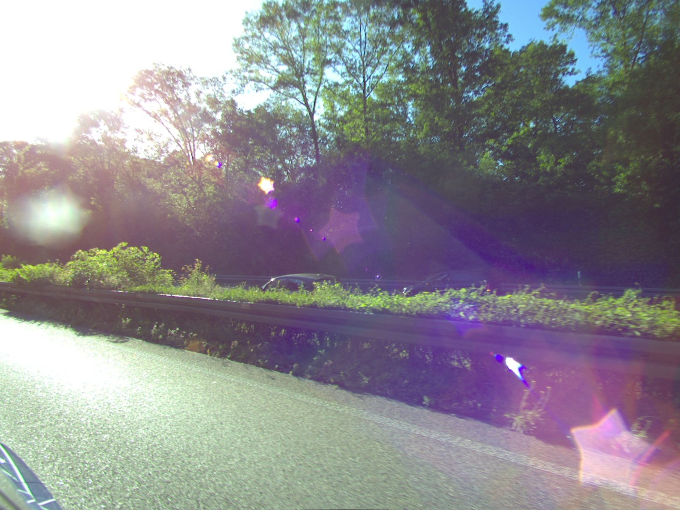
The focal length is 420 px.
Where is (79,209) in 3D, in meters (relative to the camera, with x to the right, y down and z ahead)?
(-31.67, -5.39, 52.32)

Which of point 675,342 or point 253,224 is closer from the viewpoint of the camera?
point 675,342

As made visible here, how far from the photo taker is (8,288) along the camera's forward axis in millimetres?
15319

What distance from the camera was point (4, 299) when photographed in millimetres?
15328

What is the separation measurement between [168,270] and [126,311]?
1802 millimetres

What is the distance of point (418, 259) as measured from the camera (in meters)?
23.9

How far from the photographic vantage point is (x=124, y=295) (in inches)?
377

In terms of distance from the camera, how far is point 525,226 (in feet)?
66.3

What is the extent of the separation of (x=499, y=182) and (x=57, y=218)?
51.5 metres

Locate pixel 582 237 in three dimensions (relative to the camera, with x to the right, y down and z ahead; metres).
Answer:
(10.95, -0.76, 18.86)

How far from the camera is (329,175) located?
27481mm

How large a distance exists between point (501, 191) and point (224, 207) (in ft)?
72.7

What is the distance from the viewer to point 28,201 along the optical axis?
53.4 m

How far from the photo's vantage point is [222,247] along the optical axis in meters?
35.8

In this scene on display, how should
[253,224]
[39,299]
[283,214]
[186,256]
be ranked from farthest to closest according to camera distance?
[186,256]
[253,224]
[283,214]
[39,299]

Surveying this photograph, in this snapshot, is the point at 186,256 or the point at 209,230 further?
the point at 186,256

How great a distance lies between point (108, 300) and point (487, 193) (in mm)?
18389

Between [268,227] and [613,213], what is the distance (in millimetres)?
22047

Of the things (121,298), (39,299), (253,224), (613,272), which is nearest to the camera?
(121,298)

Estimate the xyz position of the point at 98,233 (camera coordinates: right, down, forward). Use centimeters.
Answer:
(-2630, -225, 4686)

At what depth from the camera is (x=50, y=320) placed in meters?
10.8

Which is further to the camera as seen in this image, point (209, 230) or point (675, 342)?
point (209, 230)

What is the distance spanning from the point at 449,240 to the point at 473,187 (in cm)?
301
